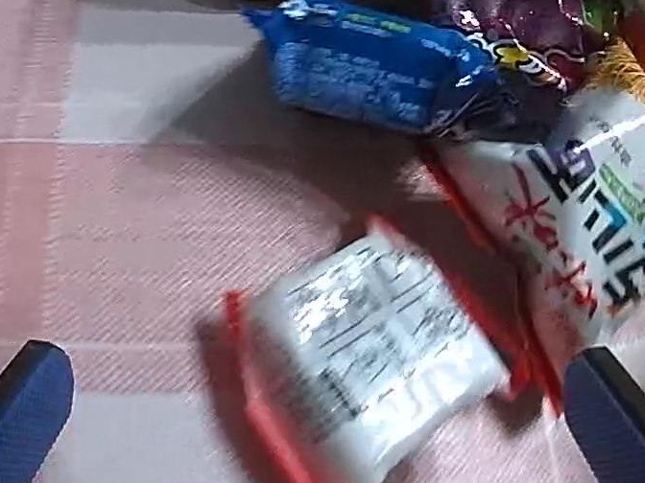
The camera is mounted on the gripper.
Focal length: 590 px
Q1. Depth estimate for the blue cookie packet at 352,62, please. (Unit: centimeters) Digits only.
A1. 16.8

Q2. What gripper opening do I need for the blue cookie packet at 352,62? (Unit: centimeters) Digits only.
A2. 3.3

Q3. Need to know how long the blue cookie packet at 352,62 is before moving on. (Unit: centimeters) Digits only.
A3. 7.1

